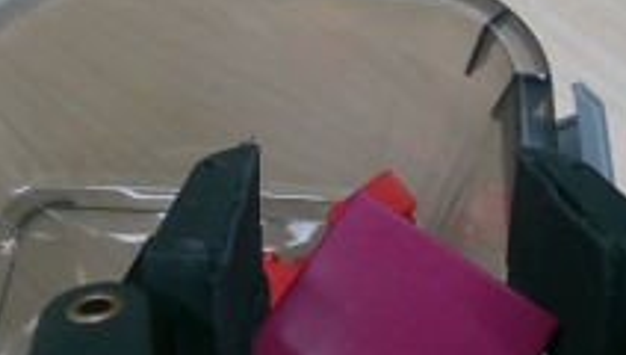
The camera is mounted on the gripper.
spatial distance the surface at column 506, row 51 to the surface at column 346, row 294: 11 centimetres
spatial distance the magenta block at column 394, row 332 to the surface at column 152, row 303: 3 centimetres
spatial distance the surface at column 131, row 134 to the surface at column 217, row 306: 22 centimetres
spatial distance the surface at column 441, row 113 to the surface at column 104, row 326: 18 centimetres
the magenta block at column 394, row 332/the surface at column 441, row 113 closer to camera: the magenta block at column 394, row 332
camera depth of the surface at column 217, row 306: 7 centimetres
the surface at column 506, row 51 depth (from camera): 18 centimetres
